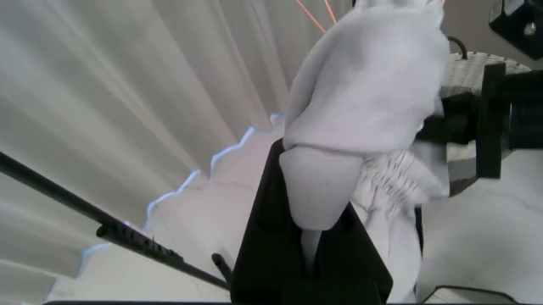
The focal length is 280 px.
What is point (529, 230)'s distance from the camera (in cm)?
96.9

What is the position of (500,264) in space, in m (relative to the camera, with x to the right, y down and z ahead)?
(0.786, 0.378, 0.931)

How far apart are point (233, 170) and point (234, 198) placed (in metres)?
0.164

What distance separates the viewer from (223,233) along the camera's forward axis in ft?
4.113

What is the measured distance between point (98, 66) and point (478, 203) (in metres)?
1.480

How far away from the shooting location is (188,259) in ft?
4.012

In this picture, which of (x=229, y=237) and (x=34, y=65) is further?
(x=229, y=237)

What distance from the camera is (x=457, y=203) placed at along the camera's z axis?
1079 mm

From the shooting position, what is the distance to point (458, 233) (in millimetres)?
1018

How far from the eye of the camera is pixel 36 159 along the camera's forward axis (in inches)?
38.00

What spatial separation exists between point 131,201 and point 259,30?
99.8 centimetres

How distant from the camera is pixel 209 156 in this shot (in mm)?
1461

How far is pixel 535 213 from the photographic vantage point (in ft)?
3.270

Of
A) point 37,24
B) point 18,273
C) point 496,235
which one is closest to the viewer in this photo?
point 37,24

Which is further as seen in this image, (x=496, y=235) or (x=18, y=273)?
(x=18, y=273)

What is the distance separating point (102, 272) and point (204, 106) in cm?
92.7

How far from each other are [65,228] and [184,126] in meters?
0.686

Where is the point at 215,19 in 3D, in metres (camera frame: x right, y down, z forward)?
(-0.210, -0.522, 1.057)

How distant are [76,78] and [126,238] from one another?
0.661 meters

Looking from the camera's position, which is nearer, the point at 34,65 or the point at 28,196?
the point at 34,65

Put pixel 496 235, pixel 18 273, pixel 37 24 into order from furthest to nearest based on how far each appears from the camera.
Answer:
1. pixel 18 273
2. pixel 496 235
3. pixel 37 24

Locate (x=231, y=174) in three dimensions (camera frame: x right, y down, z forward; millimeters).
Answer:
(-199, 109, 1433)

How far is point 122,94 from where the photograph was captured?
1.026m
